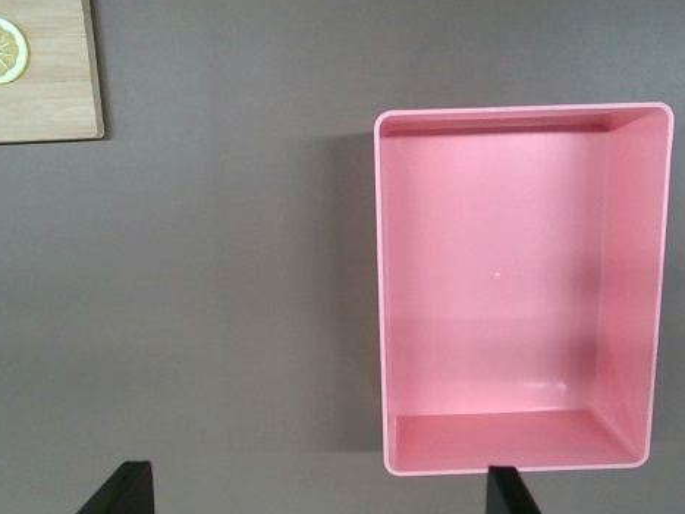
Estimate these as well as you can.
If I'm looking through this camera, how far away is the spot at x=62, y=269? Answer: ~58.9 cm
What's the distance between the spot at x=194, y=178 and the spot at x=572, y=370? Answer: ~43.7 cm
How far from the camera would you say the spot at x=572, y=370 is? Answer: ~58.7 cm
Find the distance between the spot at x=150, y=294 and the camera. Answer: ~59.1 cm
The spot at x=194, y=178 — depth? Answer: ~56.8 cm
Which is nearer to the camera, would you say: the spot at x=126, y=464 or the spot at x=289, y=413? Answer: the spot at x=126, y=464
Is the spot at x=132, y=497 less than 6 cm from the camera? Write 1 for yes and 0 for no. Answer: 0
